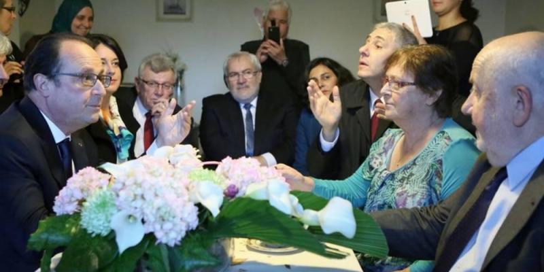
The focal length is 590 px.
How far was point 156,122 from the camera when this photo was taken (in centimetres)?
325

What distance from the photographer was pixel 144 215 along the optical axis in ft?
3.71

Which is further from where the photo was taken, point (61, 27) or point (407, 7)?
point (61, 27)

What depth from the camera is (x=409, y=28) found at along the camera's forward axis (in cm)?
303

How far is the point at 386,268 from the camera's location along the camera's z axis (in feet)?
6.58

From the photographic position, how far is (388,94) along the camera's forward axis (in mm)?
2199

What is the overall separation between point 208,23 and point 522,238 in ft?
15.6

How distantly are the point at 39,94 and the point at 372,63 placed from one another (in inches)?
60.7

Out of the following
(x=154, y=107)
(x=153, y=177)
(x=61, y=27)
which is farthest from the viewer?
(x=61, y=27)

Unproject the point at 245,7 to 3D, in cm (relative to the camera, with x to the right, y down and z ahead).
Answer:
(-26, -127, 581)

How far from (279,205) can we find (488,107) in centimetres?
67

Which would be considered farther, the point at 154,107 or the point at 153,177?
the point at 154,107

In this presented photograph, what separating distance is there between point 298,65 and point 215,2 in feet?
5.79

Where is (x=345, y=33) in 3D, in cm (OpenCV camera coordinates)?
(72, -101, 582)

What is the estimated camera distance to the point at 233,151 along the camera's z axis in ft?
12.0

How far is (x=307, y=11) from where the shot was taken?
578 centimetres

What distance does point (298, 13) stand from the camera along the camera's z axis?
5773 millimetres

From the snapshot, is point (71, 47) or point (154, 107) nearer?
point (71, 47)

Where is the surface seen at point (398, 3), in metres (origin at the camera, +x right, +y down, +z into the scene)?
(0.71, -0.74, 3.30)

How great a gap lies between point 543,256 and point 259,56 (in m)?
3.13

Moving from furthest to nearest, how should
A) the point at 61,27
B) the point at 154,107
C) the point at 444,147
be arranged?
the point at 61,27, the point at 154,107, the point at 444,147

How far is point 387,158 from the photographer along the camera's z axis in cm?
221

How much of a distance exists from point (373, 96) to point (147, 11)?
344 cm
